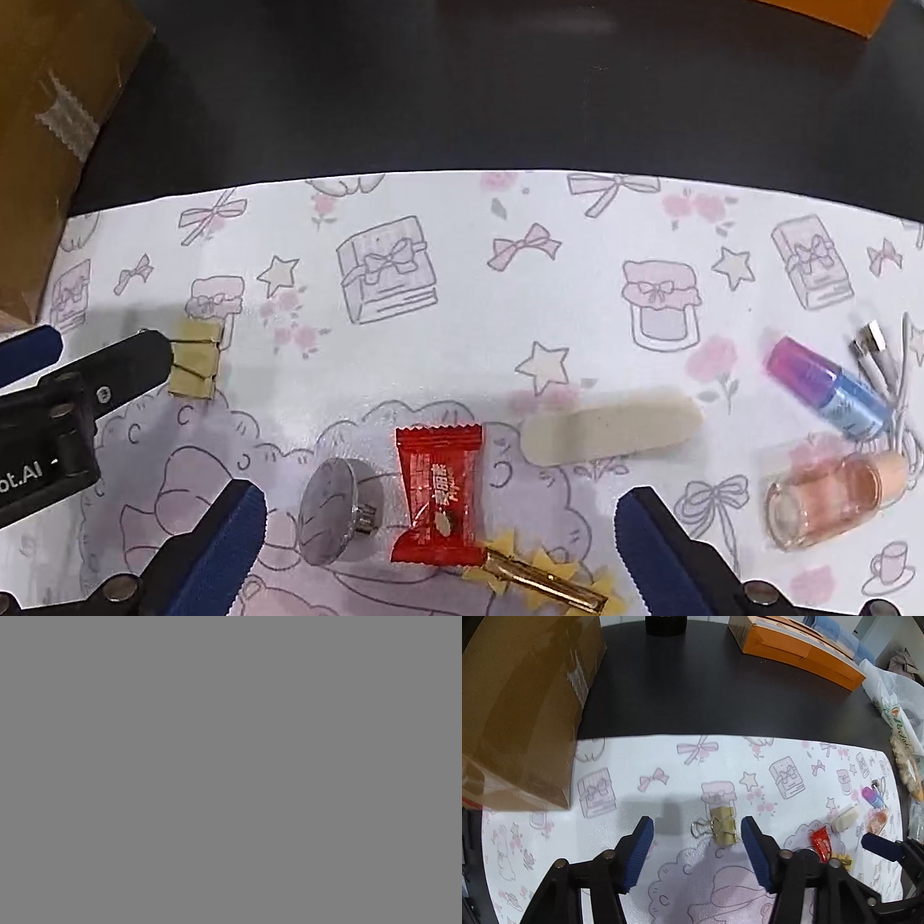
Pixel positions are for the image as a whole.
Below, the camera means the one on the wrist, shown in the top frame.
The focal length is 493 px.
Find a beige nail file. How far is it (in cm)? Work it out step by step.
Position in the image: (612, 428)
Edges: (605, 406), (616, 455)
Size in pixels = sqrt((616 - 605)^2 + (455 - 406)^2) = 50 px
Actual size ≈ 1.7 cm
Distance = focal length * actual size / size in pixels = 493 * 1.7 / 50 = 16.8 cm
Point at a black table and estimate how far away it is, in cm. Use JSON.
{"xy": [437, 89], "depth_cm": 21.7}
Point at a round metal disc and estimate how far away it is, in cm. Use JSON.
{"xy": [329, 513], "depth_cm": 16.0}
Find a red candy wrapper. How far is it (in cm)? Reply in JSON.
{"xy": [437, 492], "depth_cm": 15.2}
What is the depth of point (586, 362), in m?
0.170
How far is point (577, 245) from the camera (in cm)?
18.3
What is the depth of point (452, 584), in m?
0.156
